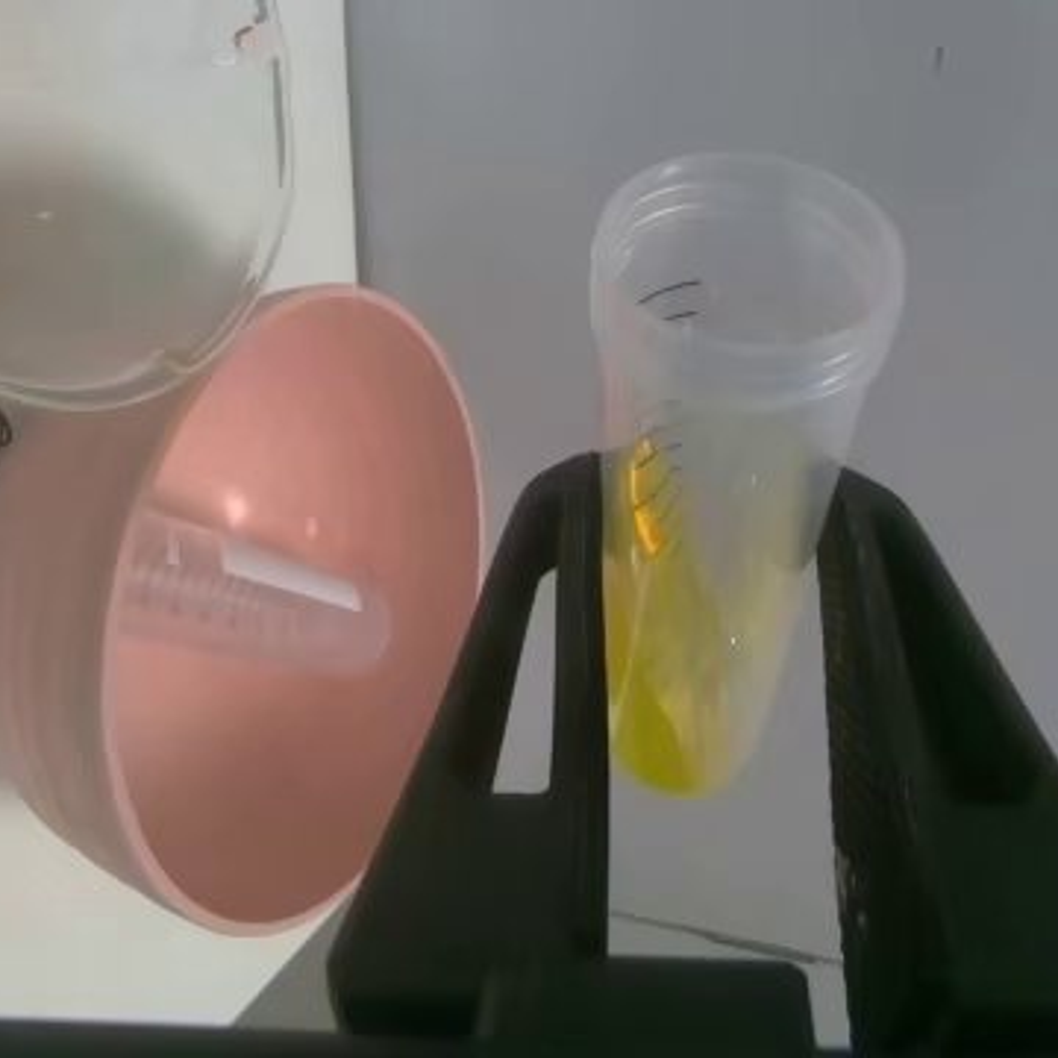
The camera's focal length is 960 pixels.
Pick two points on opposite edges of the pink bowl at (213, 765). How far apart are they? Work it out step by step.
True size: about 12.8 cm
Opposite edges: (98, 863), (347, 288)
Apparent size = sqrt((347 - 98)^2 + (863 - 288)^2) = 627 px
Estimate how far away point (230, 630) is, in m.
0.233
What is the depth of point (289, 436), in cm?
26.5
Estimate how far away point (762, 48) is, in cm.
28.9
